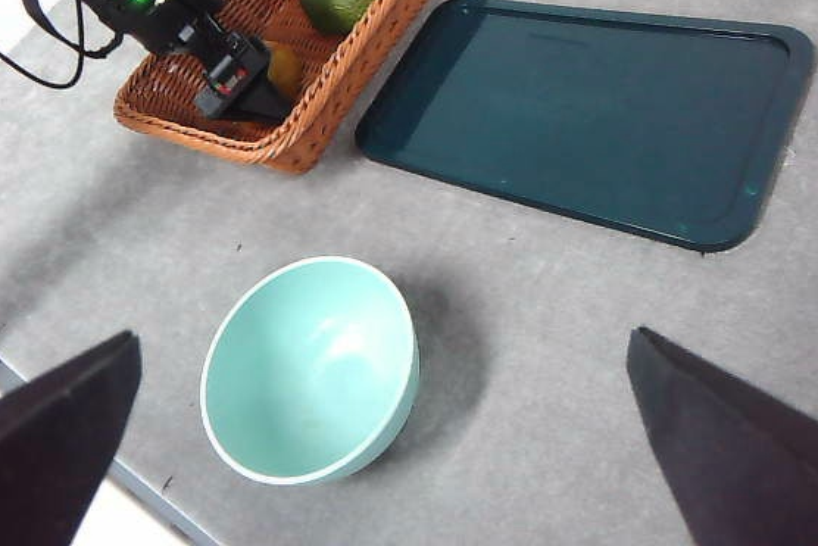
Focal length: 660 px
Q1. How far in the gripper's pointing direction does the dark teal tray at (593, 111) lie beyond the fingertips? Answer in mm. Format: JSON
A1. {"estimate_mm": 314}

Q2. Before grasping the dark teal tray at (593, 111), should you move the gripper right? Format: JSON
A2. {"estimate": true}

